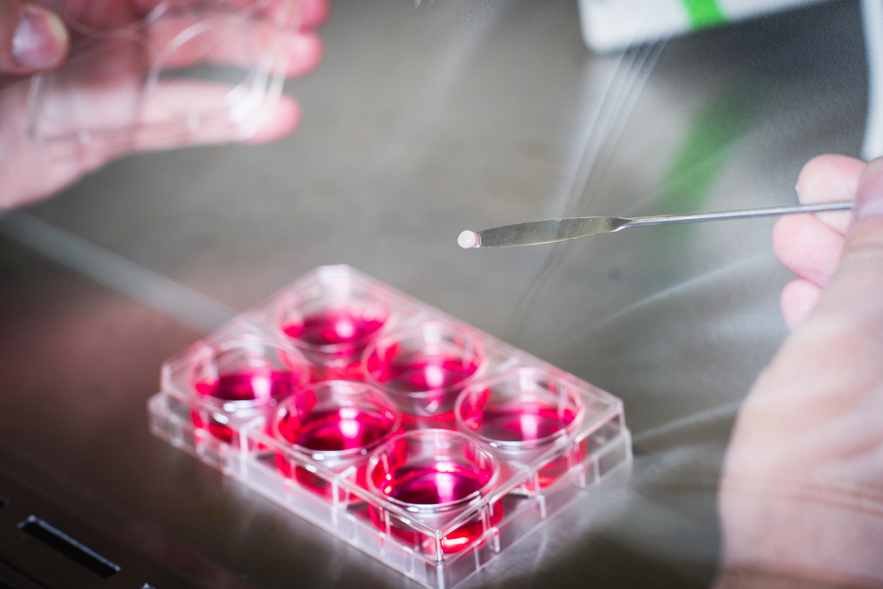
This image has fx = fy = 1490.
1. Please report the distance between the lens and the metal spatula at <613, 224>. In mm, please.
387
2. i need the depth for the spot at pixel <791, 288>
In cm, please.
37.0
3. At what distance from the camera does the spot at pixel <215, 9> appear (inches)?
20.7
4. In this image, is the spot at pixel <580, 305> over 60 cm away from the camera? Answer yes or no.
no
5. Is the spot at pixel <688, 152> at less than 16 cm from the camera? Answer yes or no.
no
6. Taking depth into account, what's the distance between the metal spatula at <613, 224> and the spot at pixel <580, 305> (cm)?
4.9
